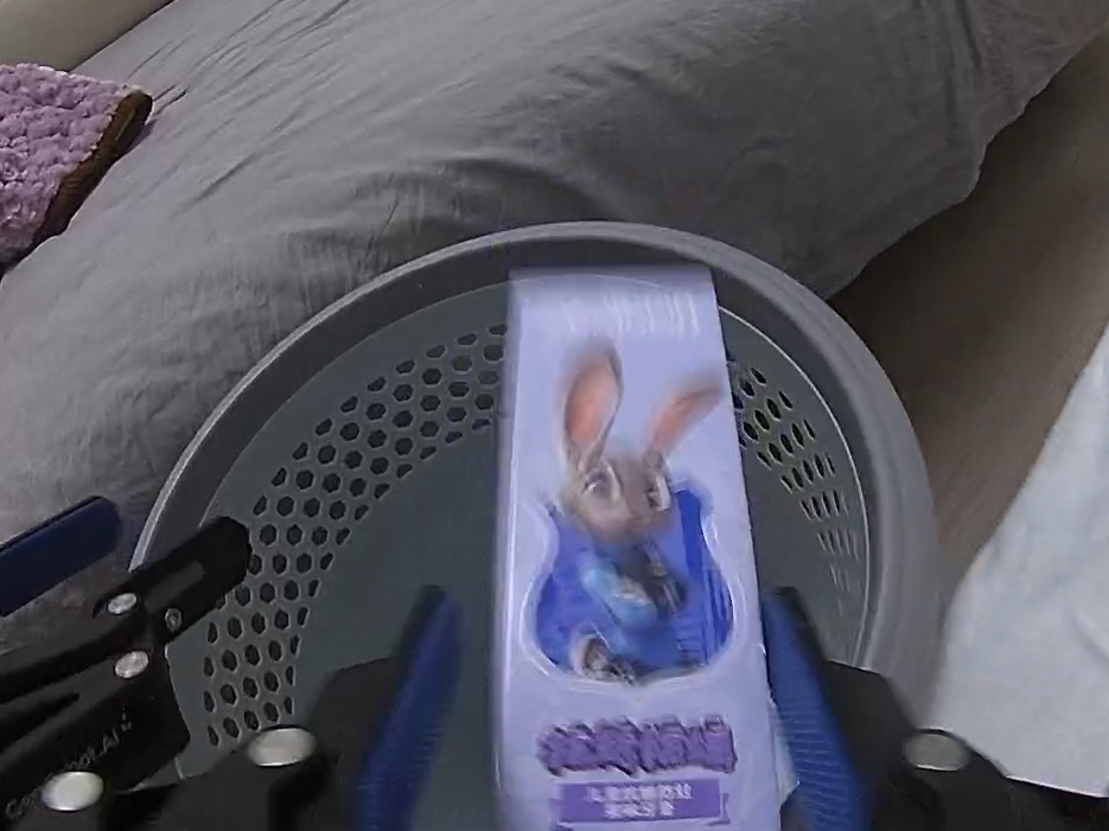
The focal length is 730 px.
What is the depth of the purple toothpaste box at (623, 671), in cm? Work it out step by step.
Real size ≈ 4.1 cm
Opposite edges: (496, 676), (764, 666)
Size in the image = √((764 − 496)² + (676 − 666)²) = 268 px
Distance = focal length × real size ÷ size in the image = 730 × 4.1 ÷ 268 = 11.2 cm
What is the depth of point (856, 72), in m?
0.450
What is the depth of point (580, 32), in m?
0.373
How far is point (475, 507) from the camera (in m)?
0.358
